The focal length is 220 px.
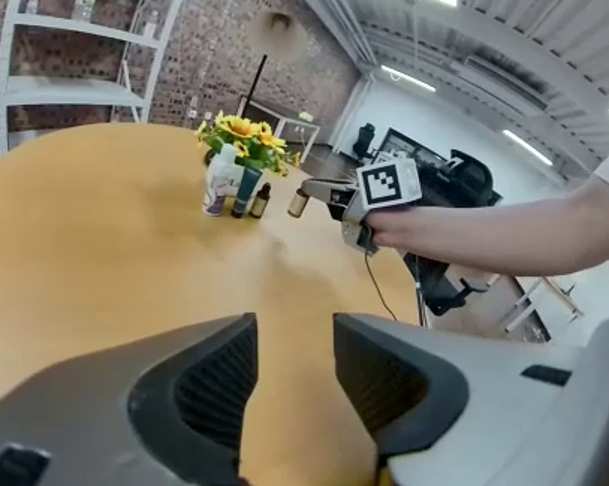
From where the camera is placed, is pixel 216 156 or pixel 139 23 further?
pixel 139 23

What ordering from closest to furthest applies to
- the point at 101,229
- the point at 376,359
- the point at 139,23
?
the point at 376,359 < the point at 101,229 < the point at 139,23

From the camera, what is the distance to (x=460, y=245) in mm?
284

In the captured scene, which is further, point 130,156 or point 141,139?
point 141,139

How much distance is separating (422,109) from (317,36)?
296.7 cm

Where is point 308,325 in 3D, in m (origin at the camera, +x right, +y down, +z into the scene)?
(0.007, 0.124, 0.337)

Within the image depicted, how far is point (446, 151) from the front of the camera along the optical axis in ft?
14.483

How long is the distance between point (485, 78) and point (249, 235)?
4075mm

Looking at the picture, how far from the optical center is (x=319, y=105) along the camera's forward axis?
4505 mm

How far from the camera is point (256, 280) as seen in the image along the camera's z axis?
35.6 centimetres

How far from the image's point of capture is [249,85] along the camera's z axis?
2584 mm

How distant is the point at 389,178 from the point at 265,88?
11.388 feet

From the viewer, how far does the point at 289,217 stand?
1.819 feet

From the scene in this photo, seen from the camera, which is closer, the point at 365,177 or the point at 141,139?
the point at 365,177

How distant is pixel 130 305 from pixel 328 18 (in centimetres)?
453.4

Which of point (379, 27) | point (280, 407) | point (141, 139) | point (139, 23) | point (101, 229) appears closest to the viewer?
point (280, 407)

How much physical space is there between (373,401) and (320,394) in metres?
0.203

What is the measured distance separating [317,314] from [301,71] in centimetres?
423.4

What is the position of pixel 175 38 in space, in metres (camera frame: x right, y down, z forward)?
(-1.222, -1.902, 1.387)

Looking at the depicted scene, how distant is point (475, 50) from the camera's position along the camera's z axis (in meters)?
2.206

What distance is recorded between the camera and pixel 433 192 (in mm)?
1089

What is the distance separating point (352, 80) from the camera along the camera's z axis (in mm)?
4965

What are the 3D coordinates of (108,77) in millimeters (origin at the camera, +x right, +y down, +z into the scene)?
(-1664, -1333, 1169)
